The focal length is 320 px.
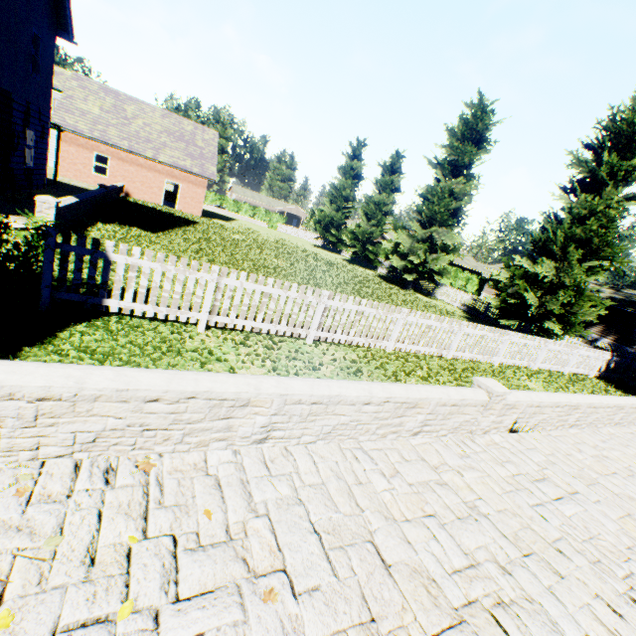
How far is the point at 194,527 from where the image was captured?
8.55 ft

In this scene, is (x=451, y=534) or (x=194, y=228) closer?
(x=451, y=534)

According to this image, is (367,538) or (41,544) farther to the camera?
(367,538)

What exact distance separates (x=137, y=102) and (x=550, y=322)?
114 ft

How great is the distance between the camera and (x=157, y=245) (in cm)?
1157

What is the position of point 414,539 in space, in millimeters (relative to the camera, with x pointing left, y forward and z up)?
(-968, 3176, -2208)

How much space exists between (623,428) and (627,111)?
14.6 meters

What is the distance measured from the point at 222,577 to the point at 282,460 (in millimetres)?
1351

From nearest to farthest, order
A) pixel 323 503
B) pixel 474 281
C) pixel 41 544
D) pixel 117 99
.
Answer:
pixel 41 544 < pixel 323 503 < pixel 117 99 < pixel 474 281

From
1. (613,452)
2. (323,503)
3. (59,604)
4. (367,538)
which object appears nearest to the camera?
(59,604)

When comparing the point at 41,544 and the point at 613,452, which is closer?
the point at 41,544

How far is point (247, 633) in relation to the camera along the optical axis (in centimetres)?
208

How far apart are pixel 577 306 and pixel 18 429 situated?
19.1 meters

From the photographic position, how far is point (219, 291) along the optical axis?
6270mm

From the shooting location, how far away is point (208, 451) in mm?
3398

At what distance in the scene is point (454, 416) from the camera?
5141 millimetres

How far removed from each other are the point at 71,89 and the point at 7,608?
34169 millimetres

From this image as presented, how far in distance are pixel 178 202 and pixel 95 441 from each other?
28.6m

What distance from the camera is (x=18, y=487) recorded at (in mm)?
2473

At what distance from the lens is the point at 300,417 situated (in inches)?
149

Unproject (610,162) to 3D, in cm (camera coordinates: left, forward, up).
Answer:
(-1266, 1376, 673)

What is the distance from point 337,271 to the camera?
21859 mm

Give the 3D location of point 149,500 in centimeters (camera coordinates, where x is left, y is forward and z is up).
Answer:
(143, 270, -155)
